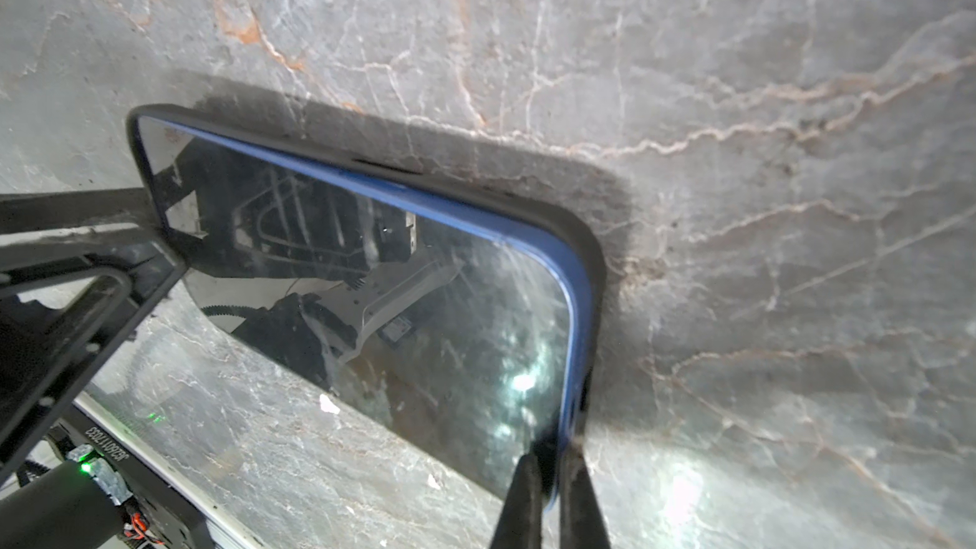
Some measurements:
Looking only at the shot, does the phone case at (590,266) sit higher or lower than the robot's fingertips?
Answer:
higher
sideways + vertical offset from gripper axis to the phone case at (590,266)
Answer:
9 millimetres to the right / 45 millimetres up
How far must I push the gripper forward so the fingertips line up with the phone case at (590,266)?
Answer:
10 millimetres
